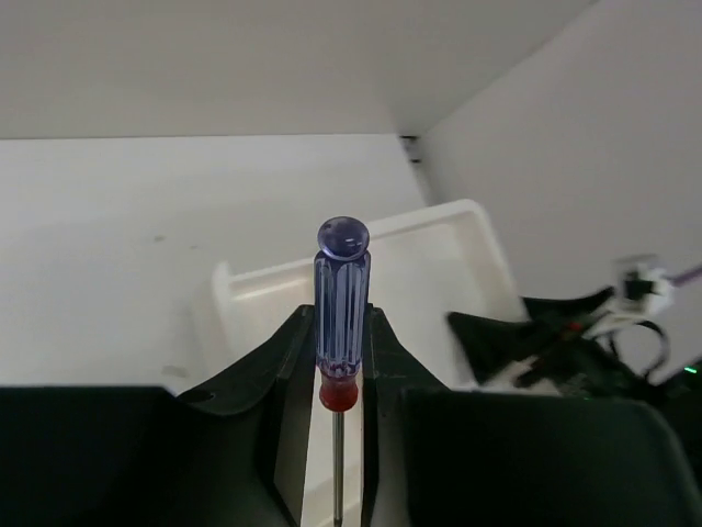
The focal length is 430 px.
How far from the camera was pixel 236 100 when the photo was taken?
21.69 inches

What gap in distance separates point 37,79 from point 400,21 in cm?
38.1

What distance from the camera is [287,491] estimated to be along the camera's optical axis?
8.2 centimetres

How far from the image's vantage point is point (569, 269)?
758mm

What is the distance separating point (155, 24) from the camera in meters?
0.374

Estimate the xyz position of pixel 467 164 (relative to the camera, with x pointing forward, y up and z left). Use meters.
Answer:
(0.871, 0.209, -0.236)

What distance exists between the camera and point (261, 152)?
2.224 feet

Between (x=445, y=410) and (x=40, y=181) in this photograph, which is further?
(x=40, y=181)

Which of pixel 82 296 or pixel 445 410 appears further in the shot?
pixel 82 296

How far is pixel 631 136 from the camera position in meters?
0.646

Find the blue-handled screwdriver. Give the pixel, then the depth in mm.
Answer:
(342, 291), 124 mm

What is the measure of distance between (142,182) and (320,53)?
0.278 meters

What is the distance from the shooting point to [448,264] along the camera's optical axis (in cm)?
47.9

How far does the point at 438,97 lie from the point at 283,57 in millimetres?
378

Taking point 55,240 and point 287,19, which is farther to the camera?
point 55,240

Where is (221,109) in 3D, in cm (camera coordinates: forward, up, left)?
(55.8, 20.6, 16.9)

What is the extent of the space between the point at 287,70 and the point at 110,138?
240mm

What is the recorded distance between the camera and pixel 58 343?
17.79 inches
